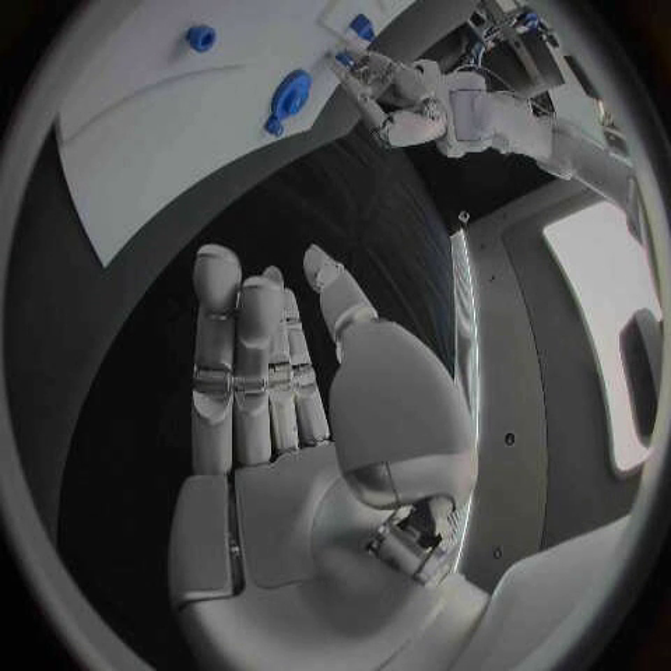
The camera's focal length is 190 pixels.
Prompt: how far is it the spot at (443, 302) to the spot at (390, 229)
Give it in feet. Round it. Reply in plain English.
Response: I'd say 3 feet.

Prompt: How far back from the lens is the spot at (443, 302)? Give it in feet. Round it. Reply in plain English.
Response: Maybe 6 feet.

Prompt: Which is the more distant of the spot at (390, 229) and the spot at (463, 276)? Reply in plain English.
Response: That's the spot at (463, 276).

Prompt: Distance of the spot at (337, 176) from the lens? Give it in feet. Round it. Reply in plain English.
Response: The camera is 3 feet from the spot at (337, 176).

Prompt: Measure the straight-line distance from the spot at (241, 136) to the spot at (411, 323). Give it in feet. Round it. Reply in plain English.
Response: approx 4 feet

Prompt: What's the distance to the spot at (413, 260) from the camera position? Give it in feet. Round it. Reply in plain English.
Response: I'd say 5 feet.

